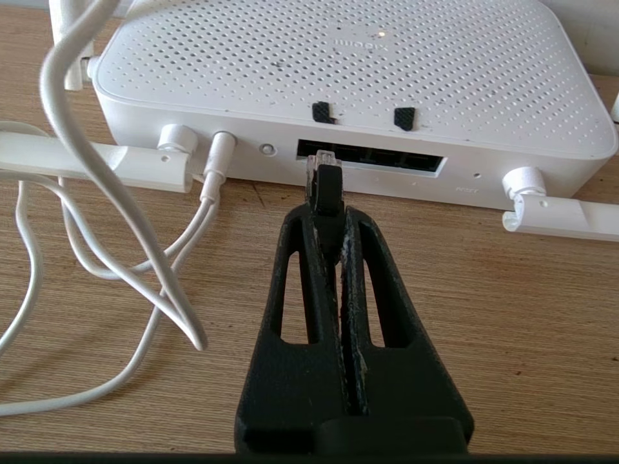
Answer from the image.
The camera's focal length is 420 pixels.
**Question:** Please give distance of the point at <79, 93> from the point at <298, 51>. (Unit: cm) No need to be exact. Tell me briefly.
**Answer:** Straight line: 12 cm.

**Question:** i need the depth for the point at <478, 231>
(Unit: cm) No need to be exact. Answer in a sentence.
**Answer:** That's 18 cm.

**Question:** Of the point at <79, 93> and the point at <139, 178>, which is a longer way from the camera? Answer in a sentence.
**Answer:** The more distant is the point at <79, 93>.

